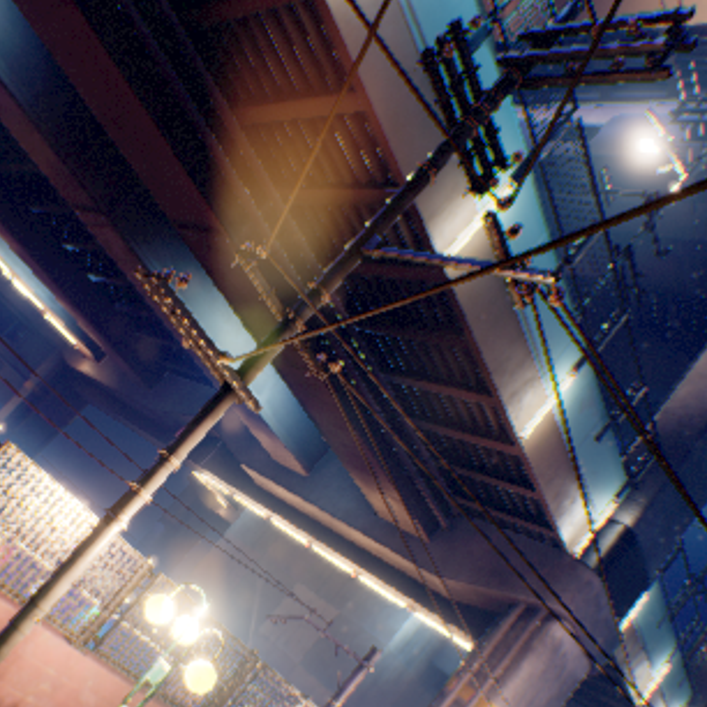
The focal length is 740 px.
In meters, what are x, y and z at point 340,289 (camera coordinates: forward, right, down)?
(16.83, -0.41, -1.29)

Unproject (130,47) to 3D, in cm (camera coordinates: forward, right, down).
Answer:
(1244, -372, -490)

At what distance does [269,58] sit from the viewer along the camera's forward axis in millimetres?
12647

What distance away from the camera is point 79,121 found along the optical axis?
1739 cm

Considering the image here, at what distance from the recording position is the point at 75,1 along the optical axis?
38.3 ft

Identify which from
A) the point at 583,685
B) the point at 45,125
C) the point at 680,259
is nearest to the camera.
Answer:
the point at 45,125

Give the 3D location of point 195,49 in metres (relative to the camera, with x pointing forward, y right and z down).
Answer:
(13.28, -2.83, -5.10)

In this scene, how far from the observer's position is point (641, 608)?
23.8 m

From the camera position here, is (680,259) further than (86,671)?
Yes

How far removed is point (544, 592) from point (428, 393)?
595 cm

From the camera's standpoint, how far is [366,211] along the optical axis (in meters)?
14.3

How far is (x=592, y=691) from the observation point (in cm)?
2784

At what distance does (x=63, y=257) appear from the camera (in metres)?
28.9

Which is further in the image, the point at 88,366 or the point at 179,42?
the point at 88,366

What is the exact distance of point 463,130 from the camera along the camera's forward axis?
8677 millimetres

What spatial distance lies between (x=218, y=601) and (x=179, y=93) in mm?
28955

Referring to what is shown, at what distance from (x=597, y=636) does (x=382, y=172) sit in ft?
45.9

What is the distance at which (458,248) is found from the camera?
13608 mm

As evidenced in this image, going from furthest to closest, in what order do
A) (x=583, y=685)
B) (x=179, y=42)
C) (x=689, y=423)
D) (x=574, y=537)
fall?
(x=583, y=685)
(x=689, y=423)
(x=574, y=537)
(x=179, y=42)

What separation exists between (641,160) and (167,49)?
2107 cm

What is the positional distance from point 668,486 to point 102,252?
20.4 metres

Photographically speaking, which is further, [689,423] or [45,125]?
[689,423]

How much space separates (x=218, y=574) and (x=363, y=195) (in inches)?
1129
